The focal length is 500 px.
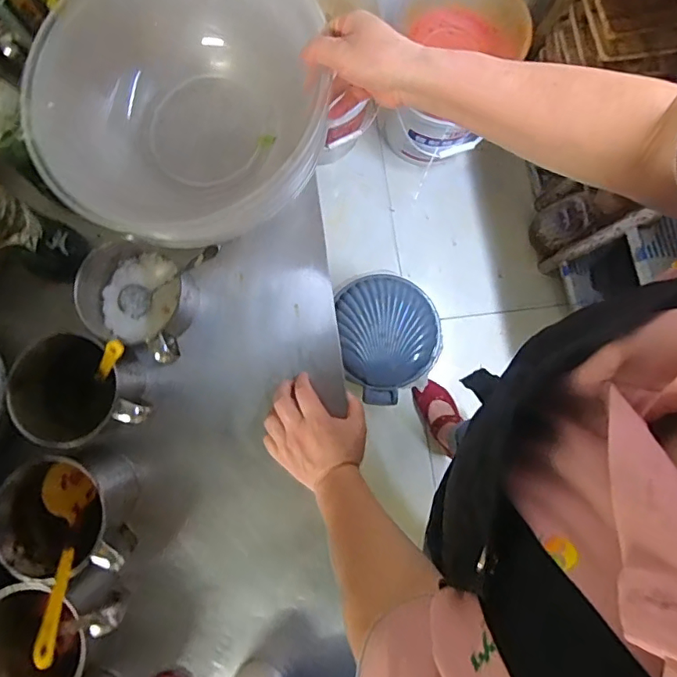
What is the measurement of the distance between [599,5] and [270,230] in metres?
1.26

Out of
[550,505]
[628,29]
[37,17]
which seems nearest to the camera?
[550,505]

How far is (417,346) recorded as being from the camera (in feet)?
3.67

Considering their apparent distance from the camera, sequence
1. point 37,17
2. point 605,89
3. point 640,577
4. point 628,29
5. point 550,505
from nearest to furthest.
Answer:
point 640,577 → point 550,505 → point 605,89 → point 37,17 → point 628,29

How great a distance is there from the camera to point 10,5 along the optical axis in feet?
1.51

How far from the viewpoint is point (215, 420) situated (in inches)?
24.36

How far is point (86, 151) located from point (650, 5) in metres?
1.51

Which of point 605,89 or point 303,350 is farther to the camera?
point 303,350

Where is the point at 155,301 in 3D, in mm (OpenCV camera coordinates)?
(-213, -44, 561)

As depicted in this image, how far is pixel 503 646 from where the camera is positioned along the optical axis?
0.711 ft

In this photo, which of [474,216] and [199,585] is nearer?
[199,585]

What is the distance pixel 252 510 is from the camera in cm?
58.6

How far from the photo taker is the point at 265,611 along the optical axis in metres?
0.59

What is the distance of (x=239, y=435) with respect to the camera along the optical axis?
612 millimetres

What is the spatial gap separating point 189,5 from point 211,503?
1.798ft

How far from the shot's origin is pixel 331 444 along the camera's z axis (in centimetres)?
55.9

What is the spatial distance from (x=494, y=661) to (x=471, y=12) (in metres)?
1.33

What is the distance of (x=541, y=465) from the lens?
27.4 centimetres

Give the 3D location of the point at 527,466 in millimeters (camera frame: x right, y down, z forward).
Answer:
(97, 64, 277)

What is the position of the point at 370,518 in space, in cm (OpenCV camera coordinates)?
(2.7, 16.0, 47.7)

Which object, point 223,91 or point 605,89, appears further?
point 223,91

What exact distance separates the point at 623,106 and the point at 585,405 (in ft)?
0.76

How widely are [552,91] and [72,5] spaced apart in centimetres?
46.3
